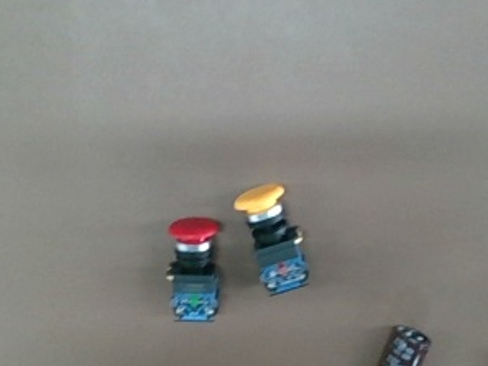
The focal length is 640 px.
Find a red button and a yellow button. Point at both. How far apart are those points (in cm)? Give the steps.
Red button: at (193, 228), depth: about 48.6 cm
Yellow button: at (255, 201), depth: about 47.1 cm
Difference in the image plane: about 5.1 cm
Depth difference = 48.6 - 47.1 = 1.5 cm
Total distance = sqrt(difference in the image plane^2 + depth difference^2) = sqrt(5.1^2 + 1.5^2) = 5.3 cm
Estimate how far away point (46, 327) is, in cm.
53.9
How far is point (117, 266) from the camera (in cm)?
52.1
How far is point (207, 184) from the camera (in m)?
0.499
